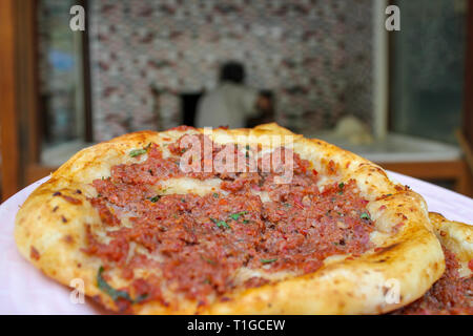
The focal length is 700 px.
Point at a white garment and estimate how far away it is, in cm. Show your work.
Location: (226, 106)
Opposite edges: (196, 118), (256, 96)
Span in the image = √((256 − 196)² + (118 − 96)²) = 64 px
Real span ≈ 45.0 cm
Depth = focal length × real span / span in the image = 700 × 45.0 / 64 = 492.2 cm
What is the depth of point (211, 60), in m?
6.08
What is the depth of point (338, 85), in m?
6.34
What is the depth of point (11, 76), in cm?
292.9
